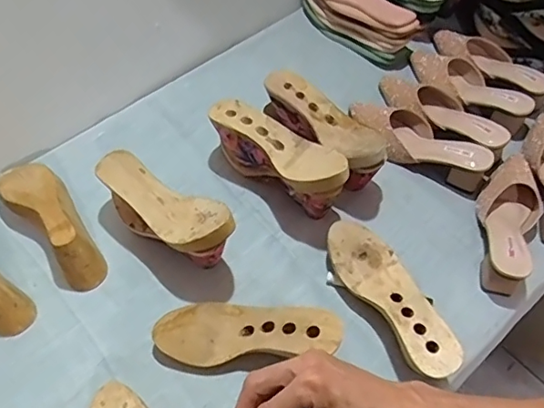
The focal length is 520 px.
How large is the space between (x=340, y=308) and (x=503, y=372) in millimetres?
1002

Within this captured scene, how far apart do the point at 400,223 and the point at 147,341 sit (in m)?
0.43

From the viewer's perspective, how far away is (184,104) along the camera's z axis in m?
0.96

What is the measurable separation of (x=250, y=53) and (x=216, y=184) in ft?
0.97

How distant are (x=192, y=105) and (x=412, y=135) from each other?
15.83 inches

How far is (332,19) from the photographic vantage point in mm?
1055

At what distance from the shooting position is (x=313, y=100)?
2.746 ft

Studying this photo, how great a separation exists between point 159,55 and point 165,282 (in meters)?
0.45

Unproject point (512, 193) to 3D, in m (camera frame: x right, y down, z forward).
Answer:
(0.382, -0.017, 0.827)

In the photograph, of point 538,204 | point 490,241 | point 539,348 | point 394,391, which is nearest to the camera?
point 394,391

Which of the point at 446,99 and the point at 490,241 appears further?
the point at 446,99

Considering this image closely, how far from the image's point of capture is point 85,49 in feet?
3.16

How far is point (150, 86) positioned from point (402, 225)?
0.55m

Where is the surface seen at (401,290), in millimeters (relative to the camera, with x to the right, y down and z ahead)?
(175, 116, 702)

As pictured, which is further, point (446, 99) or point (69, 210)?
point (446, 99)

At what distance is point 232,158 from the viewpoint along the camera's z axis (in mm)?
850

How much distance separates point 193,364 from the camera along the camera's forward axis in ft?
2.22

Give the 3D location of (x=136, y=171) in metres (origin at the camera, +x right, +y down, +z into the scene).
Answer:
(-0.194, -0.046, 0.744)

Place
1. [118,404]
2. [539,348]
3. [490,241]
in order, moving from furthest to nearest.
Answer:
[539,348] → [490,241] → [118,404]

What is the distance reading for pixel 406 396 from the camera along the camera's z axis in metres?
0.44

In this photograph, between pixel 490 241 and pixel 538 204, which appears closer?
pixel 490 241

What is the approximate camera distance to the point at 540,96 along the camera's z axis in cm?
93.3

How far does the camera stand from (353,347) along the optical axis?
71.9cm
